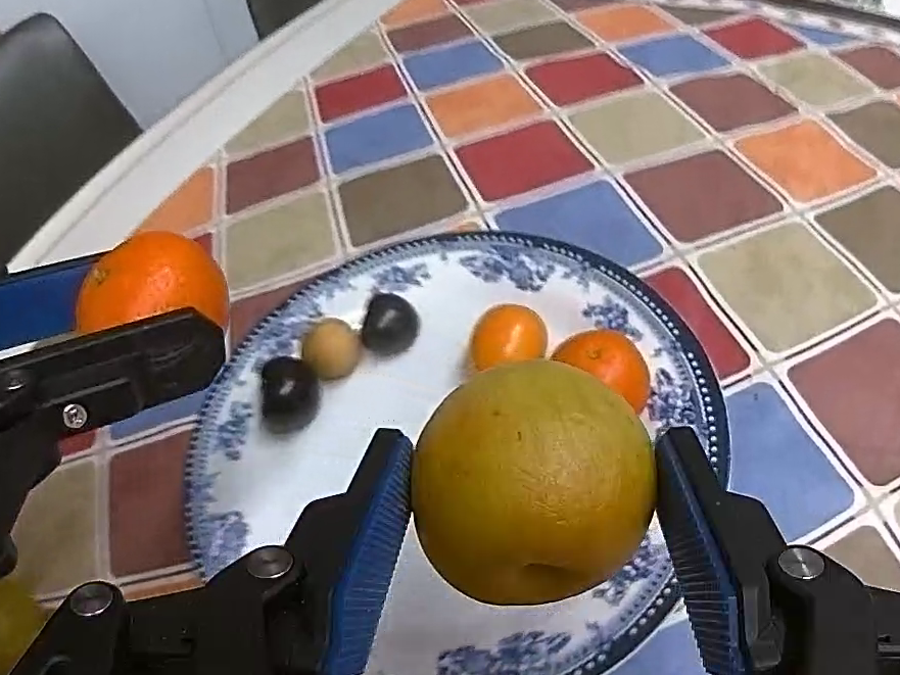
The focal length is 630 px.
> How wide does the hand have to open to take the green-yellow fruit at pixel 532,471?
a. 7.6 cm
b. 12.8 cm
c. 4.5 cm
c
